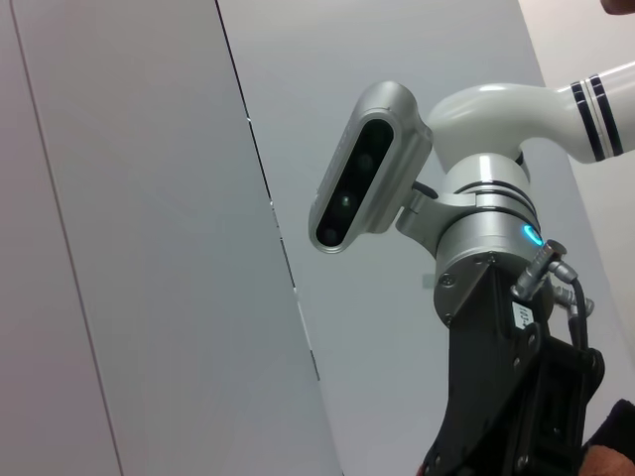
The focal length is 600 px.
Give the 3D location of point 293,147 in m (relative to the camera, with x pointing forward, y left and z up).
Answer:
(0.914, 0.027, 0.142)

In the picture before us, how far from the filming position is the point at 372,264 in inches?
34.29

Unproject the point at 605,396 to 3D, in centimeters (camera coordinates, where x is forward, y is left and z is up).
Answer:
(76.8, -37.1, -19.6)

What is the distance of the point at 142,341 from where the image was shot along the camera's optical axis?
1.953 feet

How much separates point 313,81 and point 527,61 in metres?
0.299

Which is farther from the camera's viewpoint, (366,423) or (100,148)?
(366,423)

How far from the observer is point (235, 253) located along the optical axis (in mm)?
806

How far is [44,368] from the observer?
485 mm

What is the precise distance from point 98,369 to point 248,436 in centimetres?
24.0

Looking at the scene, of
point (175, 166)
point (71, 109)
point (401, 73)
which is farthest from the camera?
point (401, 73)

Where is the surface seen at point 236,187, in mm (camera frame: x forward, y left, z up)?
(861, 106, 75)

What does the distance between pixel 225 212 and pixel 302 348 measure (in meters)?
0.239

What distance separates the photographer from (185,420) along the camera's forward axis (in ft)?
2.028

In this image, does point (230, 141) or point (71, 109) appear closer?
point (71, 109)

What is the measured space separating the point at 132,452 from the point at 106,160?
0.291 metres

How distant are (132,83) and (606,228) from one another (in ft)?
4.599

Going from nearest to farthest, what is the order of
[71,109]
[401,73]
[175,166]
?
[71,109] → [175,166] → [401,73]

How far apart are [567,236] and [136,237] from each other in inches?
20.68

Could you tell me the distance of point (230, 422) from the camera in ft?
2.259

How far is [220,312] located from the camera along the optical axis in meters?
0.734

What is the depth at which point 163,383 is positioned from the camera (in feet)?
1.985

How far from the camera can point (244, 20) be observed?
0.944 metres

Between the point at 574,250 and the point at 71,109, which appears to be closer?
the point at 71,109
